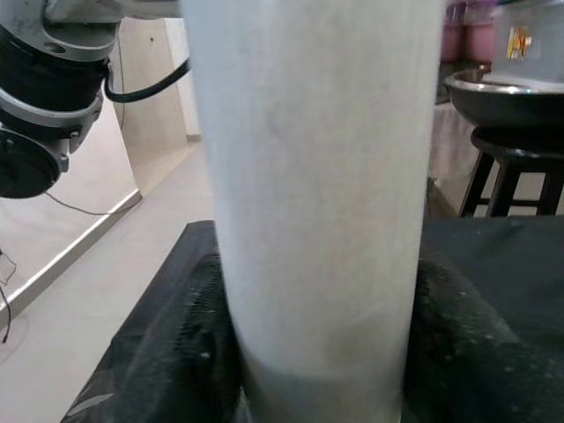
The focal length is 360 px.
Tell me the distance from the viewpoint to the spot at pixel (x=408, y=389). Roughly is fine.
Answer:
7 cm
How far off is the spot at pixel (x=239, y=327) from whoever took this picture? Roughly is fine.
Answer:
6 cm
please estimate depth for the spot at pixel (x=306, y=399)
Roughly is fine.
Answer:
6 cm
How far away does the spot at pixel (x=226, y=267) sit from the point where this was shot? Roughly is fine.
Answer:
6 cm
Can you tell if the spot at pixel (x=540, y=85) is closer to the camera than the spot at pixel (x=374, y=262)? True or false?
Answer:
false
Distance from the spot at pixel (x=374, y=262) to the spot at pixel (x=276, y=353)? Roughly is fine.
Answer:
2 cm
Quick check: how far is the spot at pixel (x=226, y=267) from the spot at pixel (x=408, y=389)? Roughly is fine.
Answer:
4 cm
